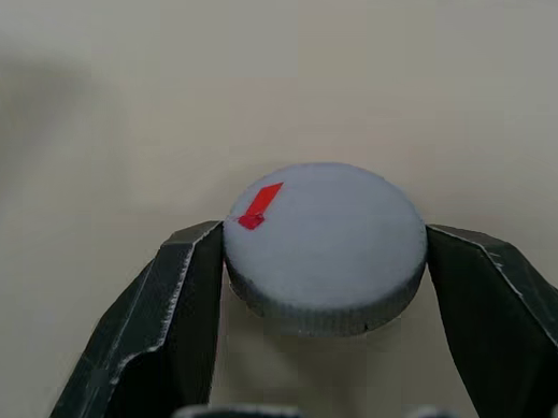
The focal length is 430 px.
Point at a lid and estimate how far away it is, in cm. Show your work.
Location: (326, 246)
Opposite edges: (225, 249), (426, 249)
Apparent span = 426 - 225 = 201 px
Physical span ≈ 4.3 cm
Depth = focal length * physical span / apparent span = 430 * 4.3 / 201 = 9.2 cm
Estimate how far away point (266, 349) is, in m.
0.10
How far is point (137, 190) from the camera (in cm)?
12.9
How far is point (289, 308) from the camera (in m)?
0.08
